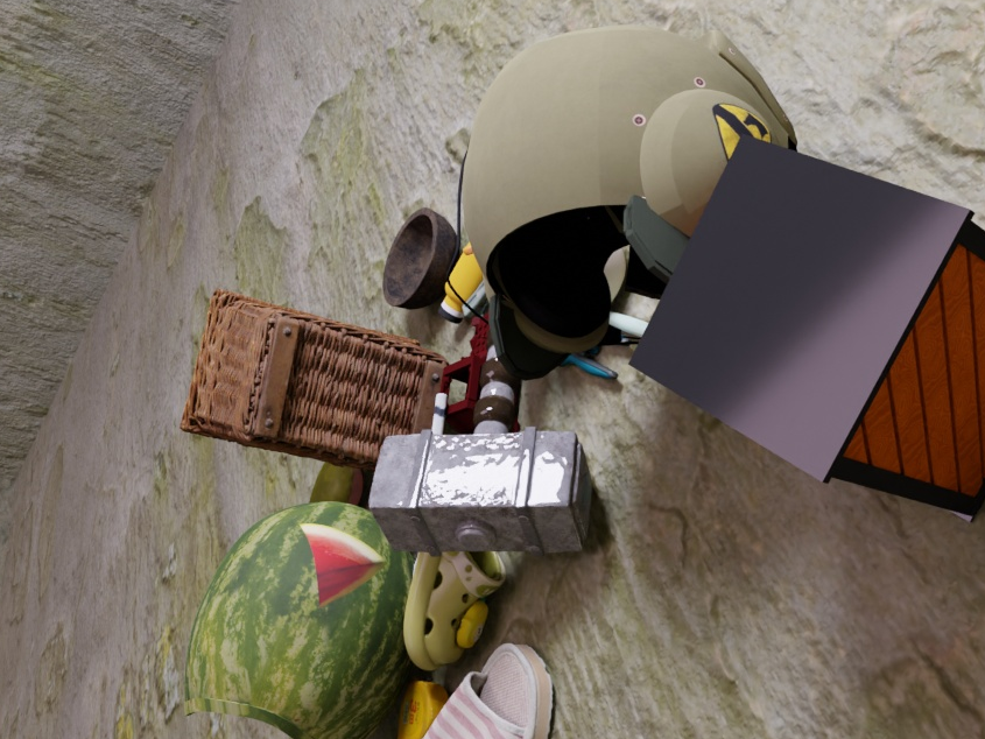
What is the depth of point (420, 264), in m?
1.228
